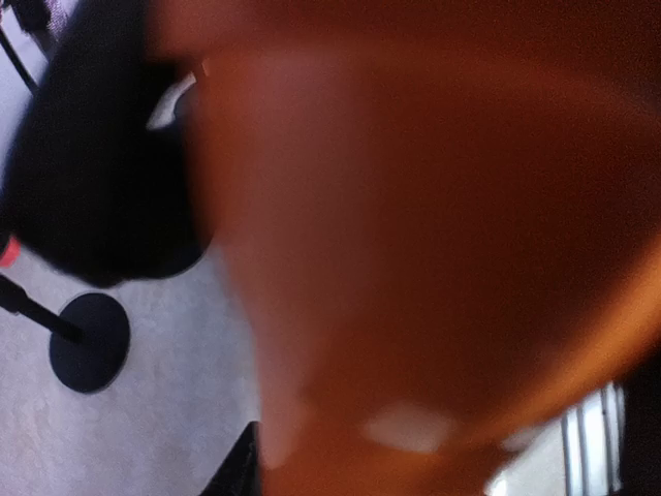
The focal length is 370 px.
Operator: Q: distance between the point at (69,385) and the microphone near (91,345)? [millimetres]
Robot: 57
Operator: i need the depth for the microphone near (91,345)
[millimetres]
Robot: 298
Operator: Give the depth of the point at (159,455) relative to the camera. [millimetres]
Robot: 260
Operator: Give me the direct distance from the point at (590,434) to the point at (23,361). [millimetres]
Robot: 596
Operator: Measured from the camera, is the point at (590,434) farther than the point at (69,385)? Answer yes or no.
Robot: no
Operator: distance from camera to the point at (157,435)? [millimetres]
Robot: 270
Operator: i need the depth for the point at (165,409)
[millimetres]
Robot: 281
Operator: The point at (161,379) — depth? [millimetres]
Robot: 295
